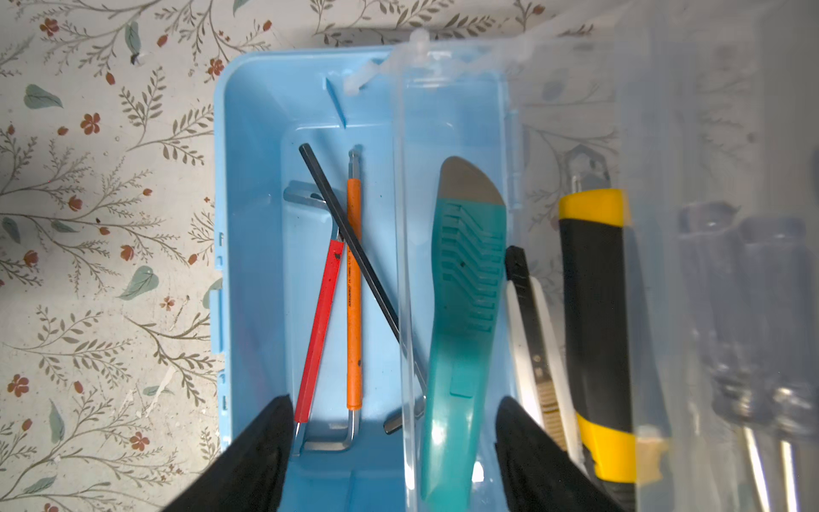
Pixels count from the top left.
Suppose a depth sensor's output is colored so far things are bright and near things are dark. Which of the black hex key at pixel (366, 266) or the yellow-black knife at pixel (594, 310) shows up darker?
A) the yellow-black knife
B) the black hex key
A
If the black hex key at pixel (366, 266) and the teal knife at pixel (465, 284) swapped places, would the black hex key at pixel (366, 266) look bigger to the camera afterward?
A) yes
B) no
A
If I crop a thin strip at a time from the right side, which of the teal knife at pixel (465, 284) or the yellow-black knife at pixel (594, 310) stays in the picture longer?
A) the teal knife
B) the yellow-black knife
A
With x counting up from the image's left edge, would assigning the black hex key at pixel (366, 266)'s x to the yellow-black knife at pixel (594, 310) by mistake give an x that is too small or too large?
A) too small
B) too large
A
